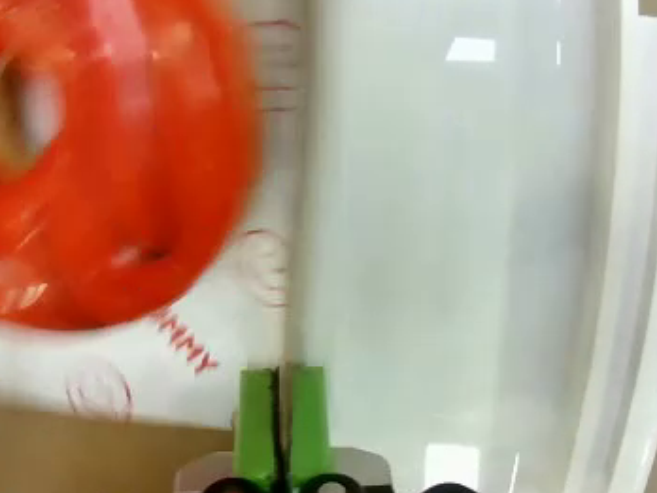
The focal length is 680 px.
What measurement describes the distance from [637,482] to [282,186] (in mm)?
103

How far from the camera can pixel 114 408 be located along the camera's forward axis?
175mm

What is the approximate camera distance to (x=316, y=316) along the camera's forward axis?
0.512 ft

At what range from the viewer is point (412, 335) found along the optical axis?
0.156 metres

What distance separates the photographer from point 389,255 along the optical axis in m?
0.151

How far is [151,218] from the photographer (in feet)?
0.392

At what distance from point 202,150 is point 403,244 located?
0.174 ft

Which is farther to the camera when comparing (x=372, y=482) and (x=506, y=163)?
(x=506, y=163)

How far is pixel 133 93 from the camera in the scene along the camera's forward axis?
0.111m

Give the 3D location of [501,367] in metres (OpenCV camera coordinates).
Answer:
(0.041, 0.028, 0.156)

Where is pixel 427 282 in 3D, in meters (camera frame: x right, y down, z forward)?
(0.022, 0.008, 0.152)

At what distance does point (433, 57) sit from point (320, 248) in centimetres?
4.8

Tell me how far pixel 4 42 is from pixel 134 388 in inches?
3.80

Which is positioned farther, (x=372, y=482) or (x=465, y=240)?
(x=465, y=240)

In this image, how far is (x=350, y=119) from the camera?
0.142 meters

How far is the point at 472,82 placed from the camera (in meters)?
0.137

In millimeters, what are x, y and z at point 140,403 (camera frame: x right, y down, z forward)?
(-49, 42, 173)

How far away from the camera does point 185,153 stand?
0.116 m

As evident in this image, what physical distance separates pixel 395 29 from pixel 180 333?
0.087 meters

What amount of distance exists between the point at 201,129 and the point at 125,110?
0.014 metres
